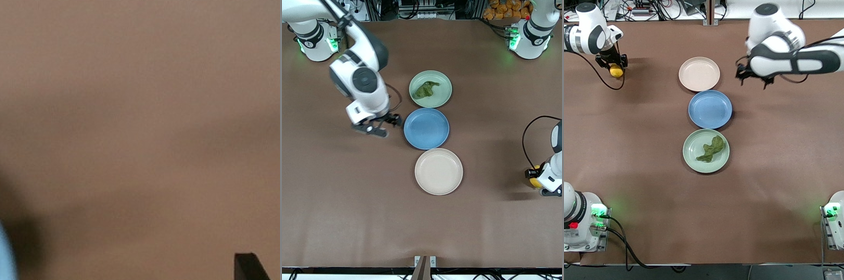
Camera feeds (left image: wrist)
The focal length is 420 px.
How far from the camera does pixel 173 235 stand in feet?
1.035

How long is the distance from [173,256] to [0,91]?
173 millimetres

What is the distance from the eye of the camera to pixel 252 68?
284 millimetres

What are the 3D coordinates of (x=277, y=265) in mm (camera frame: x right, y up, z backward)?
(105, -95, -327)

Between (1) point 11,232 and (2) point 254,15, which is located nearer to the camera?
(2) point 254,15

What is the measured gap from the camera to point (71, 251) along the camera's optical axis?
1.031 feet

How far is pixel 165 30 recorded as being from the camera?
0.273 meters

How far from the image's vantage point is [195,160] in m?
0.300

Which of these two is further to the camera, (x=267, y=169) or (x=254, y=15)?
(x=267, y=169)

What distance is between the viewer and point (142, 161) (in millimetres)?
298

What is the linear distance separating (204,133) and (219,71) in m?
0.044

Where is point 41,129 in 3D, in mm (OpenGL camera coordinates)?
(-67, 7, -287)

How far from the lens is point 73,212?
0.306 m

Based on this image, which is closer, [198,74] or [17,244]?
[198,74]

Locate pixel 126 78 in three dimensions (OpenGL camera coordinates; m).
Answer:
(-0.009, 0.041, -0.281)

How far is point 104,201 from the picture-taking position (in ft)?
1.001

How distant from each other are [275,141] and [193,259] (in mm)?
107

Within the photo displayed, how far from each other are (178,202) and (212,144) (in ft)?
0.160

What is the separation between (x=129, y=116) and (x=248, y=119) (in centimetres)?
8.3

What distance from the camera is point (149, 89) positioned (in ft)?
0.932

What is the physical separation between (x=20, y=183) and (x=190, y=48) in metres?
0.151
